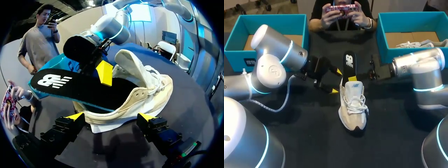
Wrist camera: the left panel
How far back from the lens is the spot at (112, 133) in cm? Return JSON.
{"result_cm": 16}
At what distance from the camera does the spot at (162, 55) appear in cm? Return JSON.
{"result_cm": 94}
Estimate how far from the lens the spot at (112, 61) is. Measure in cm. Return JSON.
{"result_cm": 46}
Which is at less depth: the spot at (151, 43) or the spot at (171, 74)? Return JSON.
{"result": "spot at (171, 74)"}
Compute the norm of the vector from the spot at (162, 55) to the spot at (112, 133). Measure in cm. Return JSON.
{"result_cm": 131}
How far is it from the spot at (112, 61) over to the spot at (107, 140) in cm? Return JSON.
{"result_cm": 43}
how far away is the spot at (63, 58) from the camera in this shot
Measure in cm. Return JSON.
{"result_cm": 28}
